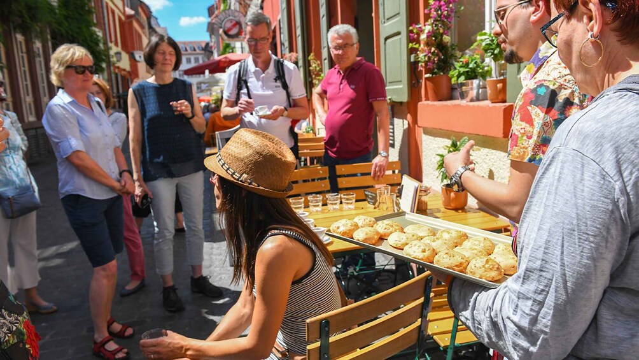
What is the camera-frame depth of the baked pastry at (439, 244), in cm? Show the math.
Edge pixels: (423, 238), (452, 249)
Actual span parallel to the image plane ≈ 12.4 cm
Span in the image = √((452 − 423)² + (249 − 238)²) = 31 px
Focal length ≈ 480 px
Distance from the camera = focal length × actual span ÷ span in the image = 480 × 12.4 ÷ 31 = 192.0 cm
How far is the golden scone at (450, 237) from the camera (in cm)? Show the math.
Edge pixels: (438, 231), (462, 244)
Actual span parallel to the image plane ≈ 11.3 cm
Span in the image = √((462 − 438)² + (244 − 231)²) = 27 px
Distance from the camera = focal length × actual span ÷ span in the image = 480 × 11.3 ÷ 27 = 200.9 cm
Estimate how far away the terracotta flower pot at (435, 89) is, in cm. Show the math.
Edge pixels: (424, 87), (451, 87)
Actual span parallel to the image plane ≈ 27.2 cm
Span in the image = 451 − 424 = 27 px
Distance from the camera = focal length × actual span ÷ span in the image = 480 × 27.2 ÷ 27 = 483.6 cm
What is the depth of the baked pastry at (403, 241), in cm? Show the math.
Edge pixels: (389, 235), (418, 239)
Actual span parallel to the image plane ≈ 12.4 cm
Span in the image = √((418 − 389)² + (239 − 235)²) = 29 px
Distance from the camera = focal length × actual span ÷ span in the image = 480 × 12.4 ÷ 29 = 205.2 cm
